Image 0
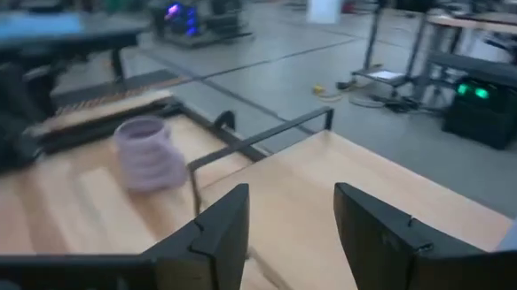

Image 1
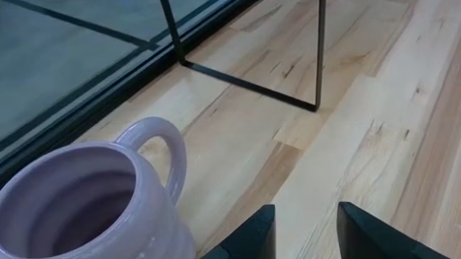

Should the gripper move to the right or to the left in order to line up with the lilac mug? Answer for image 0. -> left
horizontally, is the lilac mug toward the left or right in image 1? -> left
